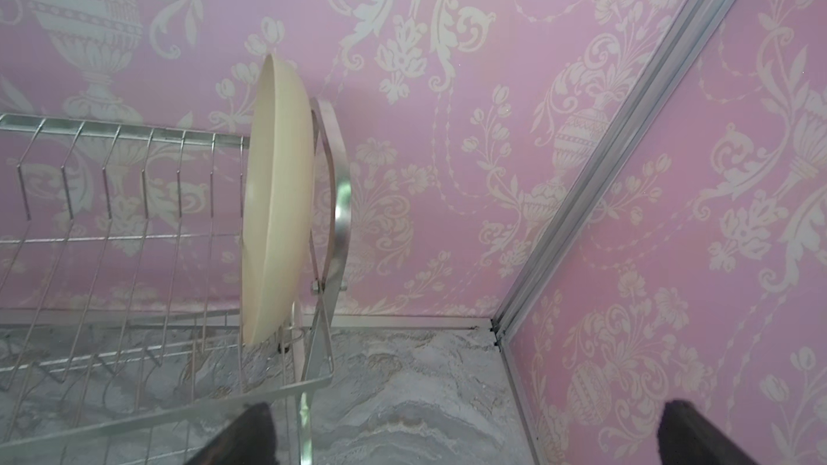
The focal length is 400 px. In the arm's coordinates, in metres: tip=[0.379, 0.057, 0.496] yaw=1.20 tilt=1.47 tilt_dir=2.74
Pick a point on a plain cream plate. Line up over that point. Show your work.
Plain cream plate: at (274, 196)
Where the gripper would land: below the image
Offset right in the image ≈ -0.088 m
Offset up in the image ≈ 0.126 m
Image right, in the arm's axes = (cos(yaw), sin(yaw)) = (cos(1.20), sin(1.20)) = (0.362, 0.932)
Image up, in the arm's axes = (-sin(yaw), cos(yaw)) = (-0.932, 0.362)
Move = offset right × image right + offset up × image up = -0.088 × (0.362, 0.932) + 0.126 × (-0.932, 0.362) = (-0.149, -0.036) m
Goal = tip + move = (0.379, 0.057) + (-0.149, -0.036) = (0.230, 0.021) m
Distance to move = √((-0.149)² + (-0.036)²) = 0.153 m
Lined up before moving (within 0.02 m)? 0.153 ≥ 0.02, so no
